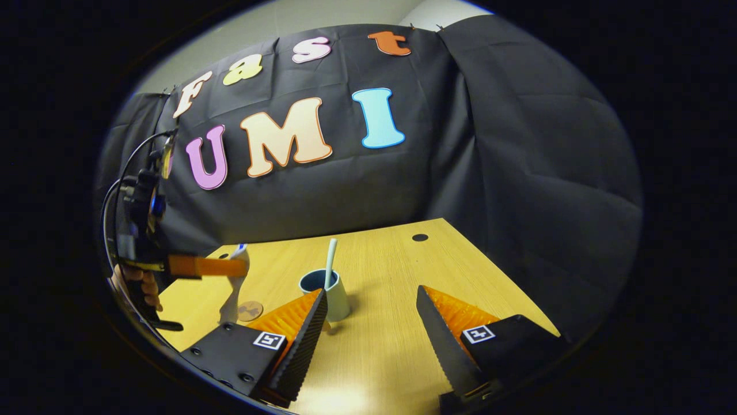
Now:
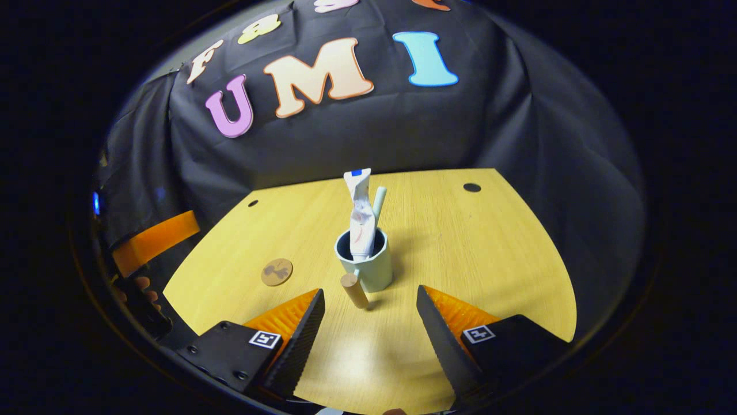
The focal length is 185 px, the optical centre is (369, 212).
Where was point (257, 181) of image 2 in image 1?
[227, 237]
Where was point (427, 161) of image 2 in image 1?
[380, 218]
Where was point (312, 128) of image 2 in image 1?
[278, 190]
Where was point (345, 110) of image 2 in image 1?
[308, 174]
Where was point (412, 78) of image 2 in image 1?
[365, 141]
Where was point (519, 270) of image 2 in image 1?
[467, 297]
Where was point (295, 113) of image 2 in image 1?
[264, 174]
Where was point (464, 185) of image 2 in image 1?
[413, 237]
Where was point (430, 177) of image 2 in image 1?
[383, 232]
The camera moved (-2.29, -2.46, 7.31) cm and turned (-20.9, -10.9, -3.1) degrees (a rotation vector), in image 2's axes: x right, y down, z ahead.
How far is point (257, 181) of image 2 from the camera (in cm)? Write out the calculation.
In image 1: (227, 237)
Lens distortion: too large to triangulate
Estimated depth ≈ 71.5 cm
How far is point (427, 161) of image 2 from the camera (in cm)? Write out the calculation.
In image 1: (380, 218)
Lens distortion: too large to triangulate
Estimated depth ≈ 64.3 cm
